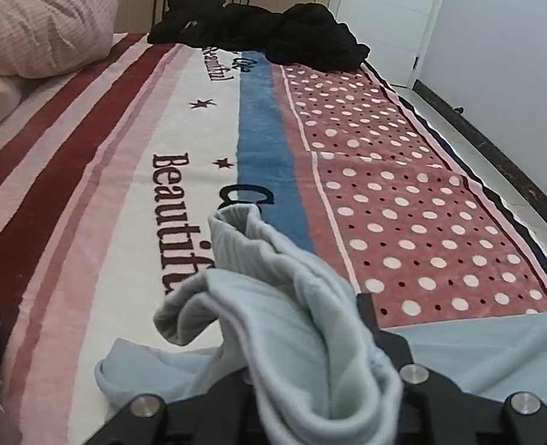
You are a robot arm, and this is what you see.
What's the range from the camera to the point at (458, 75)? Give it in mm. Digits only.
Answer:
2158
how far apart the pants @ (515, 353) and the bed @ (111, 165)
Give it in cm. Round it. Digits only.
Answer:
53
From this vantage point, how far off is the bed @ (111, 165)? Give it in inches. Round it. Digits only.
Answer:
18
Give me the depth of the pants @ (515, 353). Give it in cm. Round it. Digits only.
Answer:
27
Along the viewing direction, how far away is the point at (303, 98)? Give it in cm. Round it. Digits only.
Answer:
74
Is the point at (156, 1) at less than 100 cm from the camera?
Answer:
no
